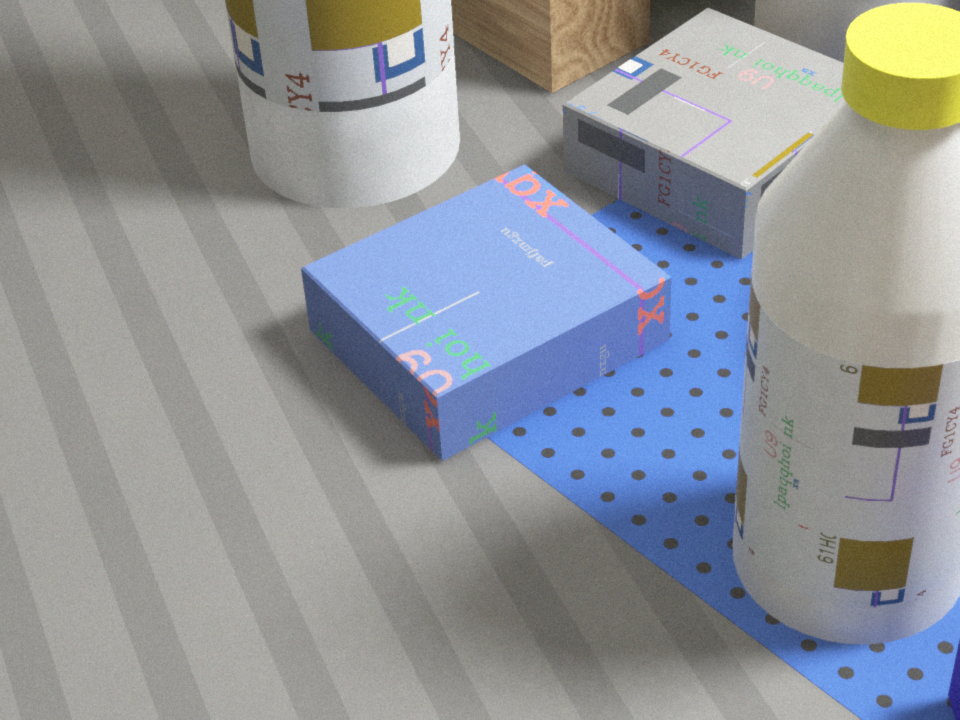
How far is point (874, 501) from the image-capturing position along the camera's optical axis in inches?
17.02

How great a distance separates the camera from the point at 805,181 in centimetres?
40.2

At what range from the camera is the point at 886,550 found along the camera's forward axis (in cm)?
44.4

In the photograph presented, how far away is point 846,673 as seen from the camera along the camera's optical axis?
0.462m

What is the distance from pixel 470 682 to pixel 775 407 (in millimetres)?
109

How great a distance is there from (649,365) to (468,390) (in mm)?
68

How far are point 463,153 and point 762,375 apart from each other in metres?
0.236

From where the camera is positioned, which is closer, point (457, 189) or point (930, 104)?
point (930, 104)

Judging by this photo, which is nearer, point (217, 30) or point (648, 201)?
point (648, 201)

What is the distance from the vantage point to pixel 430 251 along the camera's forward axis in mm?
556

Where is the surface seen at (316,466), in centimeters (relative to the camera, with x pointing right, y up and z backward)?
(-4.8, -3.1, -52.7)

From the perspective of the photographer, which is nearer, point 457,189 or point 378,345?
point 378,345

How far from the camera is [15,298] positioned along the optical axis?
0.592m

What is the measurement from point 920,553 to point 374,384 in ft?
0.581

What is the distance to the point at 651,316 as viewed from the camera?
21.56 inches

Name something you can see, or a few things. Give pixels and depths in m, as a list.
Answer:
- bottle (860,350): 0.402 m

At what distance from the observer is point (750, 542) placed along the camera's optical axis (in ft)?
1.544

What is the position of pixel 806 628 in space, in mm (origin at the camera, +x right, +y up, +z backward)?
(86, -71, -470)
